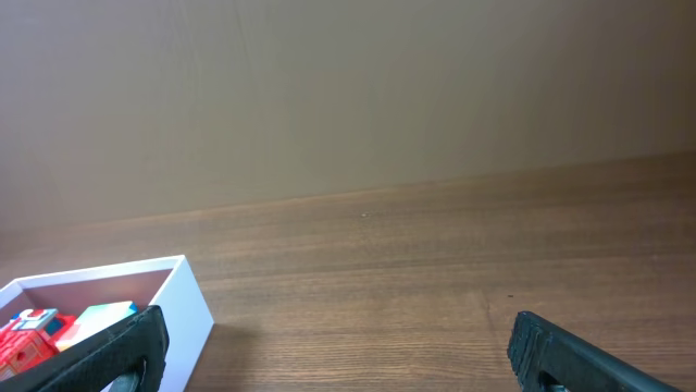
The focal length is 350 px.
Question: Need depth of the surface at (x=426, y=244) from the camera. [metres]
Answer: 0.455 metres.

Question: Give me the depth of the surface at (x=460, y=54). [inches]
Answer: 20.7 inches.

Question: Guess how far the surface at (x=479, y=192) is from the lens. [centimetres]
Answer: 56.3 centimetres.

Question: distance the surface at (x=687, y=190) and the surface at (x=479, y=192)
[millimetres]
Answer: 262 millimetres.

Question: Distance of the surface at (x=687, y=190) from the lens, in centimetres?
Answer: 46.7 centimetres.

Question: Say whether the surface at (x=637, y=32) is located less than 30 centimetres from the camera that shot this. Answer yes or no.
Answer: No.

